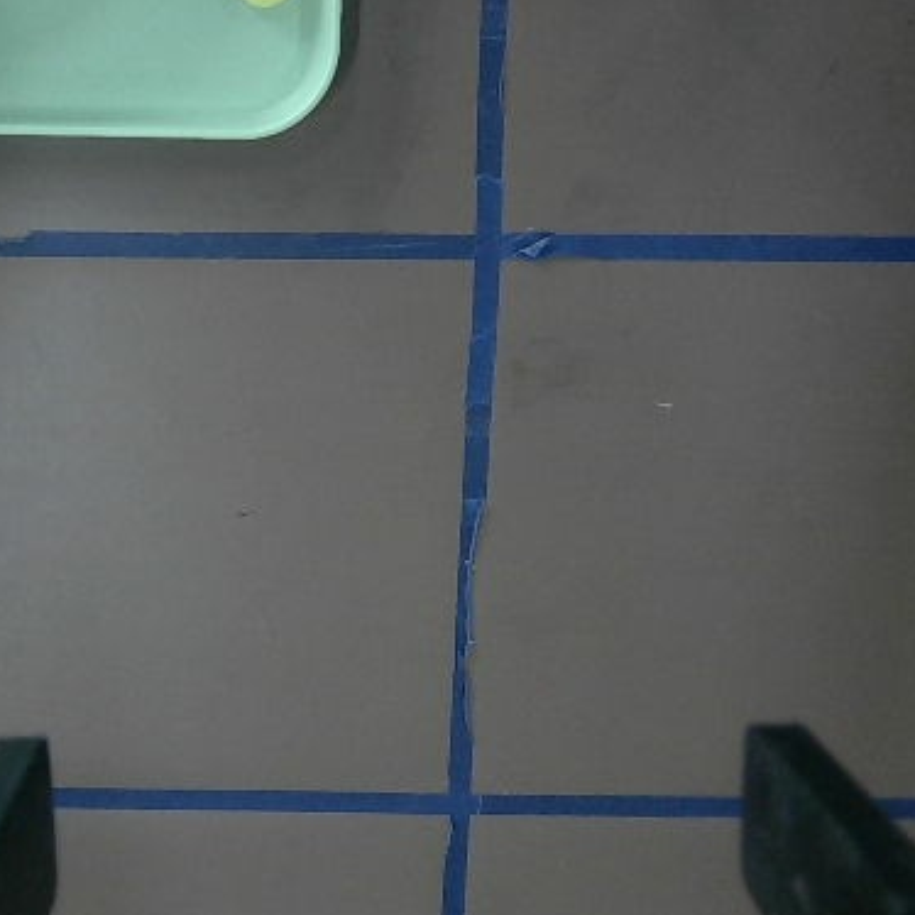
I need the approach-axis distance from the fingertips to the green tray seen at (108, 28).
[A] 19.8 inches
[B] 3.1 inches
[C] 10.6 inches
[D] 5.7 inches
[C] 10.6 inches
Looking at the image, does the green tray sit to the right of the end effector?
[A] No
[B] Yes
[A] No
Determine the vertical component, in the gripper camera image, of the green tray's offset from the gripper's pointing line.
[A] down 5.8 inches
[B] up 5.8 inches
[B] up 5.8 inches
